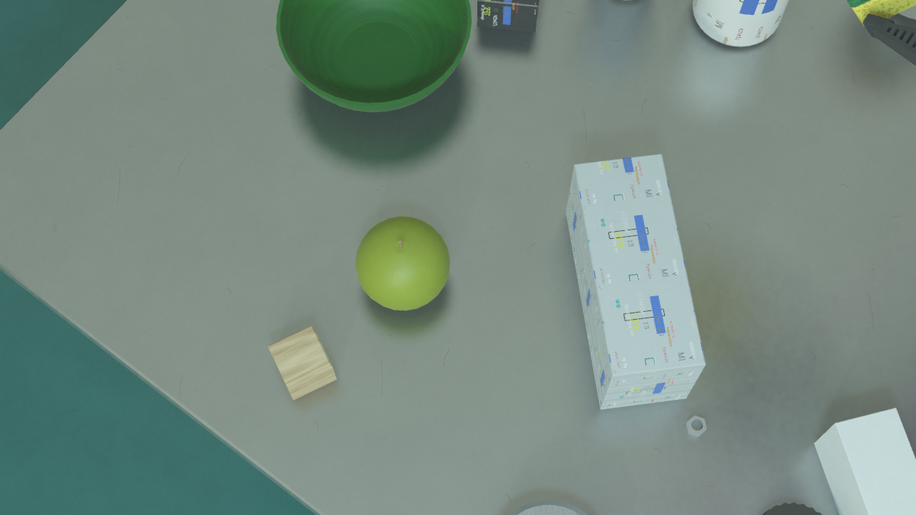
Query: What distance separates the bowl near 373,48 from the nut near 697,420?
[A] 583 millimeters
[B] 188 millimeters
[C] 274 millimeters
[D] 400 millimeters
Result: [D]
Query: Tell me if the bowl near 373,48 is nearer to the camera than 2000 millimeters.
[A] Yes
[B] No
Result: [A]
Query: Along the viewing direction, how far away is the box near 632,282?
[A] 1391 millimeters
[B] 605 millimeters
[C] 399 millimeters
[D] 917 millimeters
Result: [D]
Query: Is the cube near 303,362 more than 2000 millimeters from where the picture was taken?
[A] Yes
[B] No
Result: [B]
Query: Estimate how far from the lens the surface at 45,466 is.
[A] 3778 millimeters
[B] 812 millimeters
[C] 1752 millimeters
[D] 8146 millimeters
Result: [C]
